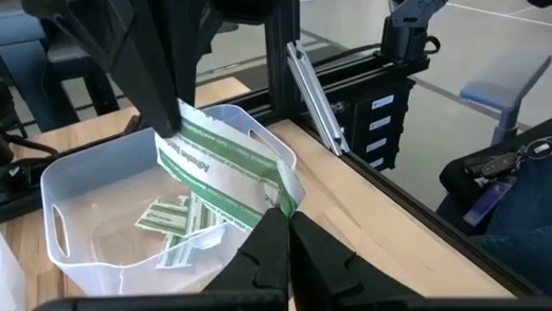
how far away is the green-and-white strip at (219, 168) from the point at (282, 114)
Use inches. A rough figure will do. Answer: approximately 15 inches
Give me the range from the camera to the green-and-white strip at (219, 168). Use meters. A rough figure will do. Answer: approximately 0.12 meters
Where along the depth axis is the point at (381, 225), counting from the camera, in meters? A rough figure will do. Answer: approximately 0.33 meters
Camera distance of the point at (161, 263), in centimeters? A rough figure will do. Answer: approximately 25 centimeters
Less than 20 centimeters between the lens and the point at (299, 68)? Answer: no
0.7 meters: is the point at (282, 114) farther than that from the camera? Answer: no
